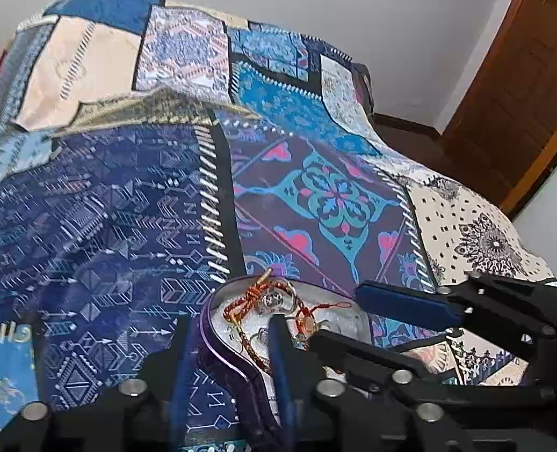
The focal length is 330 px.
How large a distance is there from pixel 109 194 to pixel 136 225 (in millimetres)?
29

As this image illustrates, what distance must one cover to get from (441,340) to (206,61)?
0.564 m

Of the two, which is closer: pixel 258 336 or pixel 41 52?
pixel 258 336

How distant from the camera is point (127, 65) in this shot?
46.7 cm

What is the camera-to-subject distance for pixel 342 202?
0.932 ft

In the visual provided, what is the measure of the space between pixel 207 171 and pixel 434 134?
2.323 metres

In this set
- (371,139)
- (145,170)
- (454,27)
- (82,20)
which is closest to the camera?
(145,170)

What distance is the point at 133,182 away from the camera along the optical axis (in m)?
0.210

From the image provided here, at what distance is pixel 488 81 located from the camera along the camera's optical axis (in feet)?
5.323

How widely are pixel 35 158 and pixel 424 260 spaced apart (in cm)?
37.3

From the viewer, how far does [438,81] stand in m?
1.823

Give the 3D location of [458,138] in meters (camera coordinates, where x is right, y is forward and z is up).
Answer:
(1.211, 1.914, 0.584)

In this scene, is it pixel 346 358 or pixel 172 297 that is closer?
pixel 346 358

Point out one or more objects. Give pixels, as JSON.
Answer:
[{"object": "wooden door", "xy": [543, 52]}]

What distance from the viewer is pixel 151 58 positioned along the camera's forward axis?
0.501m

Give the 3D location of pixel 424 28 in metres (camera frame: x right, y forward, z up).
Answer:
(0.858, 1.485, 1.108)

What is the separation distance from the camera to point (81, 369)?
14.1cm

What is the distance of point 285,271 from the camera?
9.12 inches
